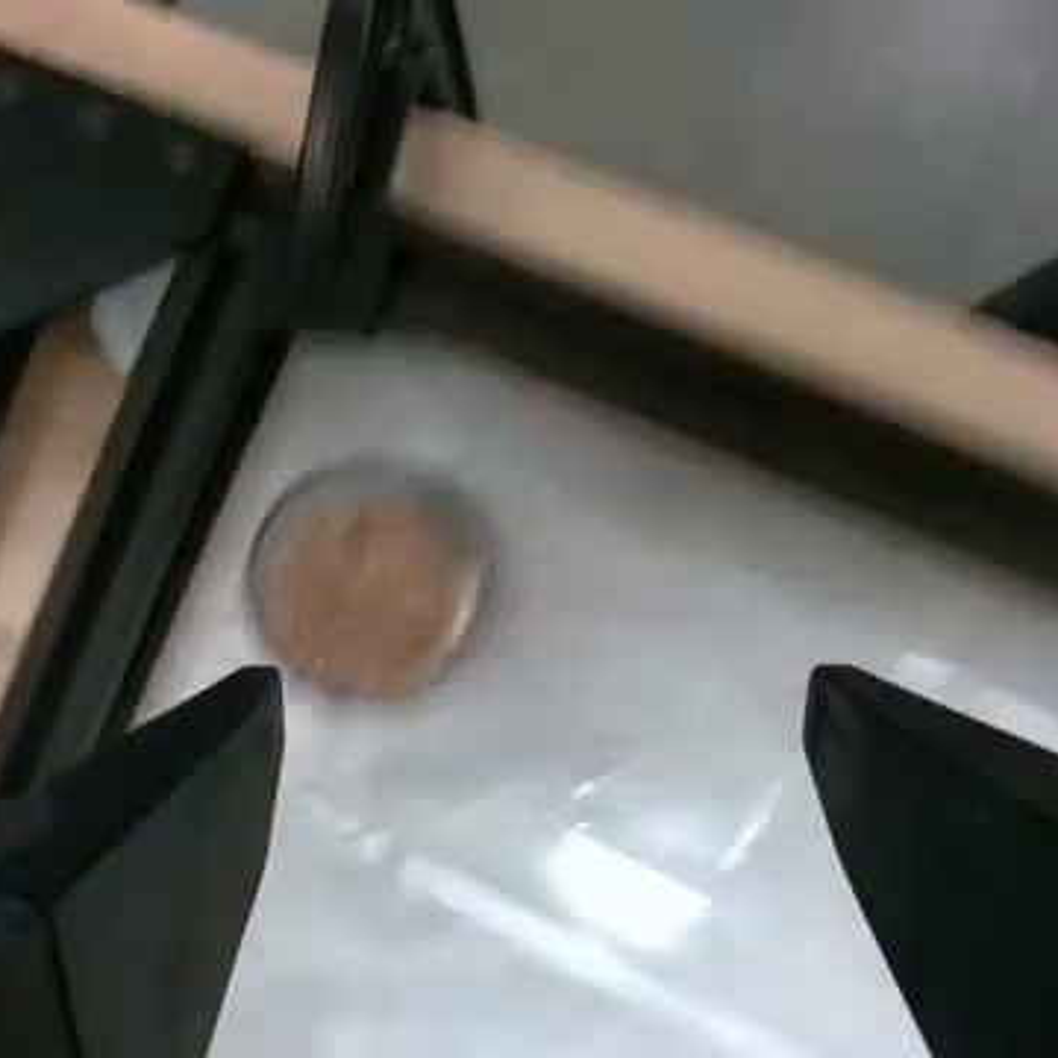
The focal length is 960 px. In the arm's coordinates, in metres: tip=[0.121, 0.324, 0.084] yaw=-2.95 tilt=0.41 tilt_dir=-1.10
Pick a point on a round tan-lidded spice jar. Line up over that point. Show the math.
Round tan-lidded spice jar: at (371, 556)
Where the gripper would land: (563, 651)
Gap right in the image ≈ -0.026 m
Gap up in the image ≈ 0.017 m
Image right, in the arm's axes = (cos(yaw), sin(yaw)) = (cos(-2.95), sin(-2.95)) = (-0.982, -0.190)
Image up, in the arm's axes = (-sin(yaw), cos(yaw)) = (0.190, -0.982)
Move = gap right × image right + gap up × image up = -0.026 × (-0.982, -0.190) + 0.017 × (0.190, -0.982) = (0.029, -0.012) m
Target = tip + move = (0.121, 0.324) + (0.029, -0.012) = (0.150, 0.312) m
Distance to move = √(0.029² + (-0.012)²) = 0.031 m
Lined up to begin with (within 0.02 m)? 0.031 ≥ 0.02, so no
